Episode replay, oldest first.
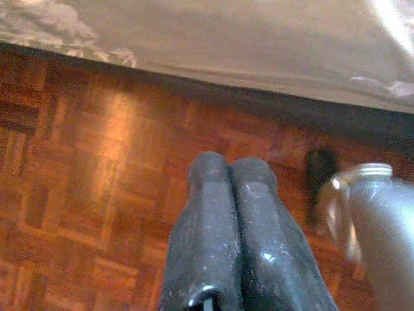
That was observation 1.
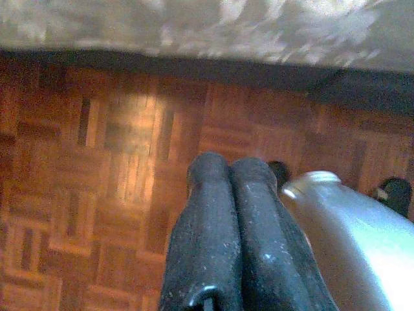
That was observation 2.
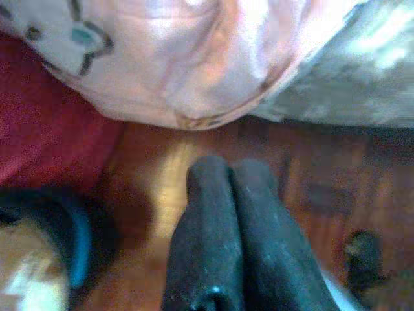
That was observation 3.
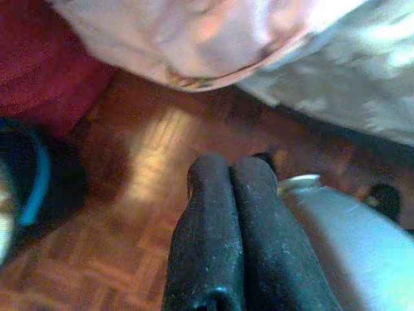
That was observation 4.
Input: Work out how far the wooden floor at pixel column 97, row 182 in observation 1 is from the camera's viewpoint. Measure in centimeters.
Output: Around 74 centimeters
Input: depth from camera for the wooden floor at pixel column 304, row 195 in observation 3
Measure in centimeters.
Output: Around 65 centimeters
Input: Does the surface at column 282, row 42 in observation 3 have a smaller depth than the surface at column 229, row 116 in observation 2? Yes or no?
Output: Yes
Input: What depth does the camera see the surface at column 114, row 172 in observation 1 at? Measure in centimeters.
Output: Around 73 centimeters
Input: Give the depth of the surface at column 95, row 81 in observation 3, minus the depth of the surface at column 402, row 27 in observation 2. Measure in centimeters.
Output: 9 centimeters
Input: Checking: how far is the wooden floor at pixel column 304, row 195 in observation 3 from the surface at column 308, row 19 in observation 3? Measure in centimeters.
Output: Around 51 centimeters
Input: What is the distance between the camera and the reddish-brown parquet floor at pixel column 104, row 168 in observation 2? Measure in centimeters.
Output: Around 72 centimeters
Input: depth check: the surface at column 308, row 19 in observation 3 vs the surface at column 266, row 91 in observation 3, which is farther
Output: The surface at column 266, row 91 in observation 3
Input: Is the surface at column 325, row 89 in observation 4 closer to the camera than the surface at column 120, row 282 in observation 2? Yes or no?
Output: Yes
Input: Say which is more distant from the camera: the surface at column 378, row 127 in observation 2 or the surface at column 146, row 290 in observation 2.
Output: The surface at column 146, row 290 in observation 2
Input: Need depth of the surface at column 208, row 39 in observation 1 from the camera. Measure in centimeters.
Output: Around 29 centimeters
